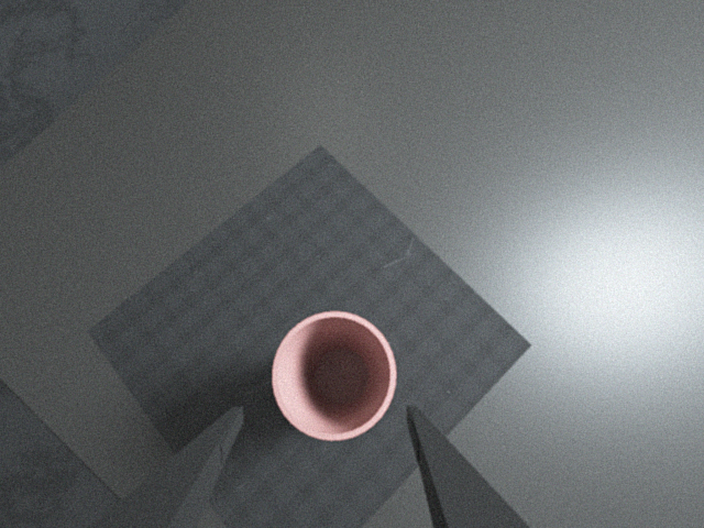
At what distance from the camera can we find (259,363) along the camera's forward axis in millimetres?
325

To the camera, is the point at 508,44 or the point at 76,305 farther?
the point at 508,44

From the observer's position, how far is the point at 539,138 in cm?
38.3

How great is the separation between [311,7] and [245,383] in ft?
1.344

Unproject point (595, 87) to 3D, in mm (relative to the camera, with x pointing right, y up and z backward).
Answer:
(251, 182, -399)

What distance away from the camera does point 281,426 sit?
1.018ft

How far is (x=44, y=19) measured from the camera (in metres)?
1.523

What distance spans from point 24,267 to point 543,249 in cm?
47.3

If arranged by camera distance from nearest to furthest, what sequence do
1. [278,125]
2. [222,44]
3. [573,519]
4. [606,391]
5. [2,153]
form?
1. [573,519]
2. [606,391]
3. [278,125]
4. [222,44]
5. [2,153]

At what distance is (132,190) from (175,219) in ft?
0.181

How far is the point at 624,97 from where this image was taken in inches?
15.56

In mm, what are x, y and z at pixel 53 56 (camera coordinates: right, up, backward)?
(-1130, 785, -1467)

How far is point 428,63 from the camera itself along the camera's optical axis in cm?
41.3

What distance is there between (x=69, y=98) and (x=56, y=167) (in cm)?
135.7

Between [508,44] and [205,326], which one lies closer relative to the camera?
[205,326]

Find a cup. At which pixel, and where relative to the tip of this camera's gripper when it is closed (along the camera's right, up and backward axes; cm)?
(333, 375), offset (-0.4, -3.3, -16.6)

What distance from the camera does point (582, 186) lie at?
36.7 centimetres

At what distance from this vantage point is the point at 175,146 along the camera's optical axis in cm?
38.9
